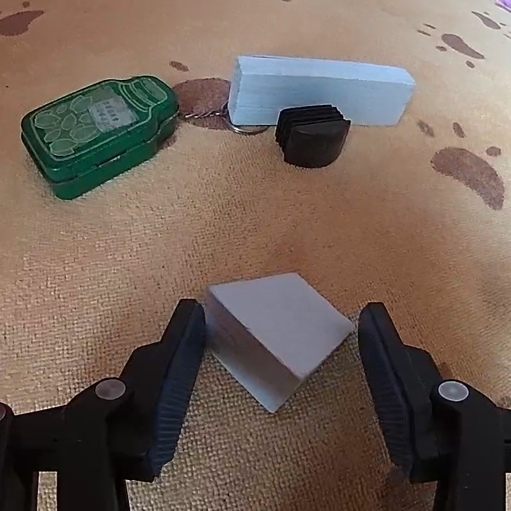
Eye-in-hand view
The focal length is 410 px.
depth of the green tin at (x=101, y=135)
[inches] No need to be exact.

6 inches.

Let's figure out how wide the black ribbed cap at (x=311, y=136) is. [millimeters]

32 millimeters.

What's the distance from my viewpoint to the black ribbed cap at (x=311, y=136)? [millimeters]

168 millimeters.

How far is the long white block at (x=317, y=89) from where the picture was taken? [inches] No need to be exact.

7 inches.

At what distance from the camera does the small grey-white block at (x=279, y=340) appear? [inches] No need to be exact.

4 inches.

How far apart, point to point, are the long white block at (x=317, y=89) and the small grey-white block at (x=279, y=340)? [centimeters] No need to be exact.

12 centimeters.

